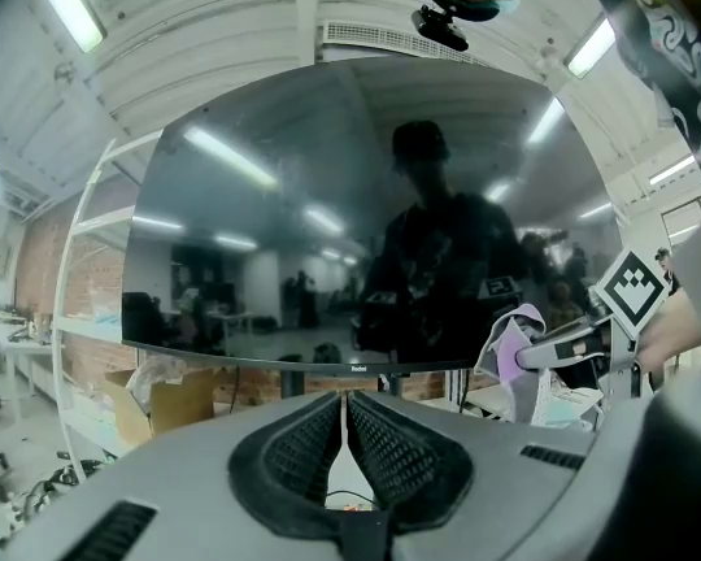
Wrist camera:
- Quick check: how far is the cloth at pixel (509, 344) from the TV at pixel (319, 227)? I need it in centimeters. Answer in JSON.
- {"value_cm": 32.5}
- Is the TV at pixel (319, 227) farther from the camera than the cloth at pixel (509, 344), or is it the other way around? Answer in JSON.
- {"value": "TV"}
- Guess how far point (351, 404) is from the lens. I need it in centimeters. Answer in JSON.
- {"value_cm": 9.5}
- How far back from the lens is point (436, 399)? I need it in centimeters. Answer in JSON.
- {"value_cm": 108.1}
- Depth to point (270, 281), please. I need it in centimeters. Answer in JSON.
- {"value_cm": 31.1}
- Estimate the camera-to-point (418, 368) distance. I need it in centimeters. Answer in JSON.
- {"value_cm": 25.9}
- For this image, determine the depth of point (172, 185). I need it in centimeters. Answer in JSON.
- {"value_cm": 36.8}
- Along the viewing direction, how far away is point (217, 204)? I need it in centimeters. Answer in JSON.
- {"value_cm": 34.4}
